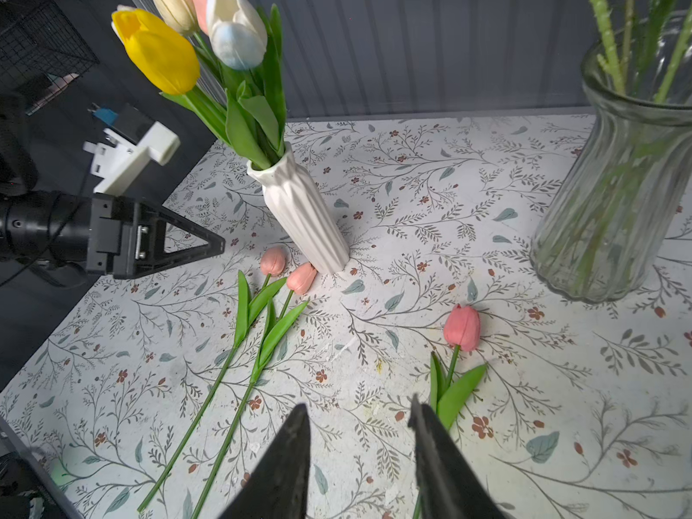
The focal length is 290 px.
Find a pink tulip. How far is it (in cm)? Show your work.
Position in the image: (462, 328)
Edges: (444, 327), (479, 327)
Size in the image = 479 - 444 = 35 px
Real size ~ 3.5 cm
Depth = focal length * real size / size in the image = 290 * 3.5 / 35 = 29.0 cm
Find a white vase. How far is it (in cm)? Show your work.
Position in the image: (295, 202)
Edges: (280, 224), (322, 199)
Size in the image = sqrt((322 - 280)**2 + (224 - 199)**2) = 49 px
Real size ~ 5.6 cm
Depth = focal length * real size / size in the image = 290 * 5.6 / 49 = 33.1 cm
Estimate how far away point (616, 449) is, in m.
0.242
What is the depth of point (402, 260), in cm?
40.5
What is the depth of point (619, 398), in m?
0.258
